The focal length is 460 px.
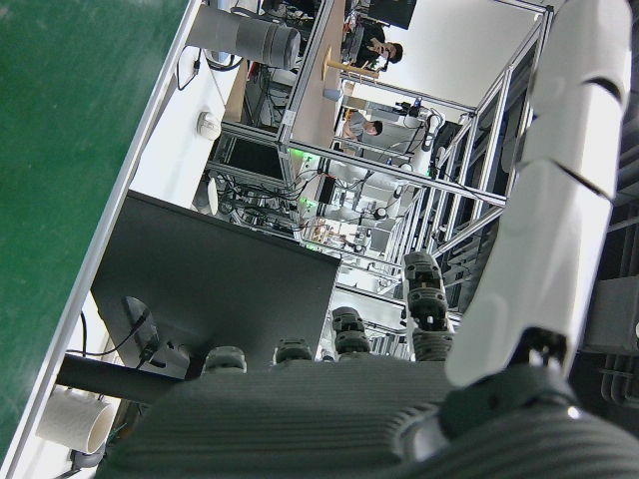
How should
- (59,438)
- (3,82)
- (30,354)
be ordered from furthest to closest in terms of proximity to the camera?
1. (59,438)
2. (30,354)
3. (3,82)

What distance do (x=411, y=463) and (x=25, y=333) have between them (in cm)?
20.8

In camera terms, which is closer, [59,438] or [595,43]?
[595,43]

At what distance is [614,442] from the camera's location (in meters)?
0.07

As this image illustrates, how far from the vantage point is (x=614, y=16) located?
0.09 metres

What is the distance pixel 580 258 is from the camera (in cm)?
7.6

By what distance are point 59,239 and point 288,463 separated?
19.0cm

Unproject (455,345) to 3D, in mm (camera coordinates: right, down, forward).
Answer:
(25, 19, 85)

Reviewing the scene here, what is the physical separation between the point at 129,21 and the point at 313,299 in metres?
0.33

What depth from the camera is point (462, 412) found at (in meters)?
0.08

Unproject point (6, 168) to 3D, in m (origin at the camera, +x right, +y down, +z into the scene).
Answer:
(-0.124, -0.029, 0.181)

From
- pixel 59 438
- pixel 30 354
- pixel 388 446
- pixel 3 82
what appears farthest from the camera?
pixel 59 438

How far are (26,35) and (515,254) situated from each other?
18.6cm

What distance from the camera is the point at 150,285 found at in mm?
564

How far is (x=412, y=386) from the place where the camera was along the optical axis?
9.6 cm

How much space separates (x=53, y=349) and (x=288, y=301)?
0.29 meters

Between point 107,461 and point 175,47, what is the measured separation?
9.91 inches

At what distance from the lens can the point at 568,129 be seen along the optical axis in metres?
0.08

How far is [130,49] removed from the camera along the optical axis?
0.23m

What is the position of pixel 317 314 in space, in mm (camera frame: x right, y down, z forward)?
(-4, 80, 515)

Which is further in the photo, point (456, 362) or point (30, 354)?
point (30, 354)

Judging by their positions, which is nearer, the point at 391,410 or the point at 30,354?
the point at 391,410

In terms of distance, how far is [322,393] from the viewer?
0.312 ft
